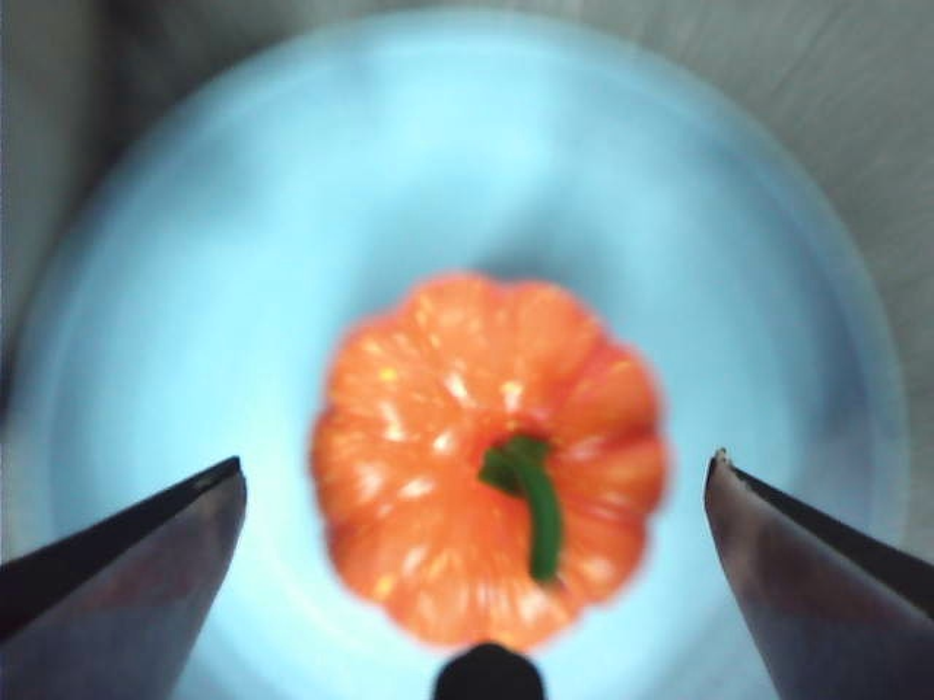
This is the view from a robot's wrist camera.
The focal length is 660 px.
Q1. How far must the end effector travel sideways and vertically to aim directly at the plate at (221,292)? Give it in inches. Just the number. Use signs: + is right and up.
A1. -2.6, 0.9

Q2. What three-part shift, in the hand's frame, reaches the pumpkin at (489,454)? Give it in inches. Just the number. Positive means right and up and forward.
A2. 0.1, 0.4, -0.4

Q3. Depth reading at the plate at (221,292)? Give it in inches. Just the number.
A3. 6.8

